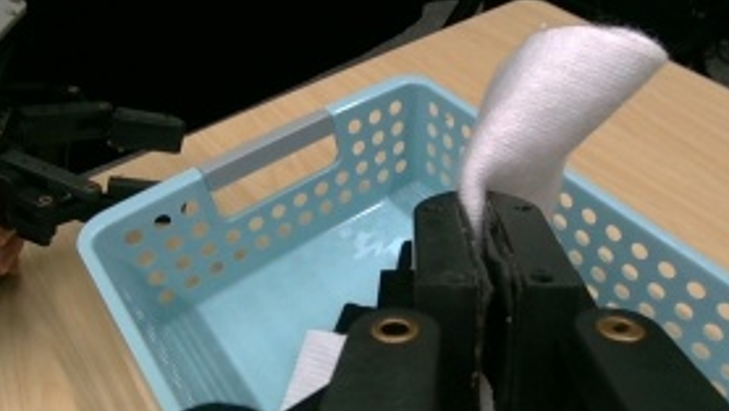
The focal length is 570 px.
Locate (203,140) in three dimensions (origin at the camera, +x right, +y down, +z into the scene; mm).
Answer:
(-124, -51, 460)

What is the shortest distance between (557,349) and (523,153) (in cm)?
5.8

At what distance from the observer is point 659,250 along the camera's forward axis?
0.248 meters

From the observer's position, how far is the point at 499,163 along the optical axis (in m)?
0.126

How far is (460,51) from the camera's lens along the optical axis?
0.528 metres

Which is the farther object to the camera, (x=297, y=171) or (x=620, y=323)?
(x=297, y=171)

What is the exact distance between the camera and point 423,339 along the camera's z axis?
0.070m

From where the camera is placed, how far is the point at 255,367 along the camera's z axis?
1.018 feet

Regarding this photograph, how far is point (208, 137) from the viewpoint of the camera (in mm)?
463

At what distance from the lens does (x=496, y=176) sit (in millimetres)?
128

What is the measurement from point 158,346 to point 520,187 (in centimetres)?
20.3

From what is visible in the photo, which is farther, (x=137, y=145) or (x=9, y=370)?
(x=137, y=145)

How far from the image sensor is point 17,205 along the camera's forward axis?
28.1 centimetres

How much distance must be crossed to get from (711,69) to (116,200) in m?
1.683

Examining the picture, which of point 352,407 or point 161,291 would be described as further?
point 161,291

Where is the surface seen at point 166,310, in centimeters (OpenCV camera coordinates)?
(-10.8, 5.8, 32.8)

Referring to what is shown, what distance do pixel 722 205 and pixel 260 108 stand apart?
0.356 m
